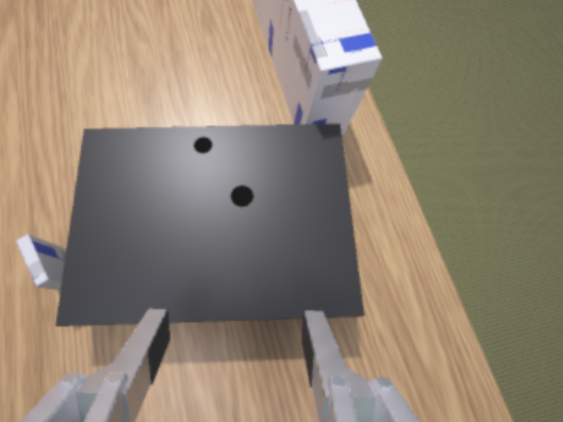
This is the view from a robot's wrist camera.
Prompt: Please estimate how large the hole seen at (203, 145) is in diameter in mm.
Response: 16

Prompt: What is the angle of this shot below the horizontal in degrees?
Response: 71

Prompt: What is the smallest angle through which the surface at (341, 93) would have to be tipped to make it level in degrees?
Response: 90

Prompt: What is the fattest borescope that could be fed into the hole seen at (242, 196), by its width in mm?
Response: 19

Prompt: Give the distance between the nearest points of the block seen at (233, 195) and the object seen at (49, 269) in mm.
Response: 9

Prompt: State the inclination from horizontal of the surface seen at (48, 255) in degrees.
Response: 90

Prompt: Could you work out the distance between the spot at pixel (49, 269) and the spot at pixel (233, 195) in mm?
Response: 151

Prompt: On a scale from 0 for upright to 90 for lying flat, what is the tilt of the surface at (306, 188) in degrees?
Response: 90

